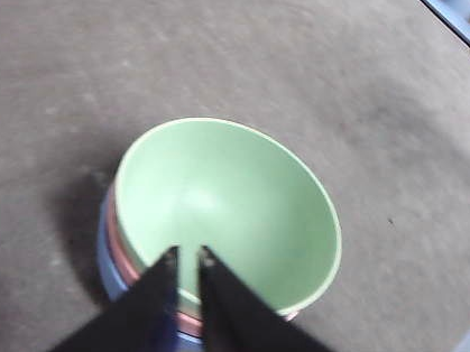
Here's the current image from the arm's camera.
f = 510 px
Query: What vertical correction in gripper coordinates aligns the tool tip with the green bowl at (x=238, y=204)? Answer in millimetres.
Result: The gripper should go 102mm down.
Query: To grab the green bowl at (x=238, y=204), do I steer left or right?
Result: Right.
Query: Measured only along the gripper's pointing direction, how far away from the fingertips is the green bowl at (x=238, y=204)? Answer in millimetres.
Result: Close to 250mm.
